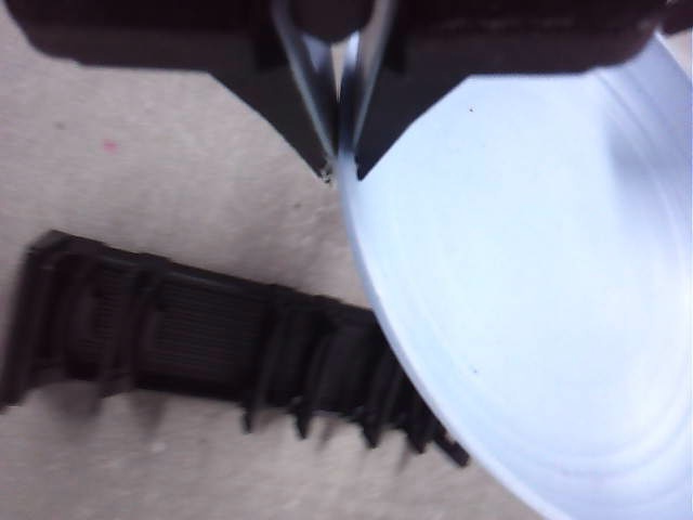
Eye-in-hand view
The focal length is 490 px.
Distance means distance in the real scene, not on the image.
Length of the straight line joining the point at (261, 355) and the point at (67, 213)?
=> Roughly 20.1 cm
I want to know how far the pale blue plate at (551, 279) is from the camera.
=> Roughly 17.0 cm
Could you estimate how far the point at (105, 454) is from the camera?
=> Roughly 44.0 cm
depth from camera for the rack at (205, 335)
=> Roughly 44.2 cm
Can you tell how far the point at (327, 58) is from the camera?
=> Roughly 10.6 cm
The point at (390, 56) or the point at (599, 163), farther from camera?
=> The point at (599, 163)
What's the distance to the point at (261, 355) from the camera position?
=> Roughly 45.4 cm
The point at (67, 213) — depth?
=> Roughly 39.4 cm
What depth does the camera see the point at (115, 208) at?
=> Roughly 40.4 cm
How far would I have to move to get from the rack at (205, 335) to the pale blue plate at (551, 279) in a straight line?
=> Roughly 34.0 cm
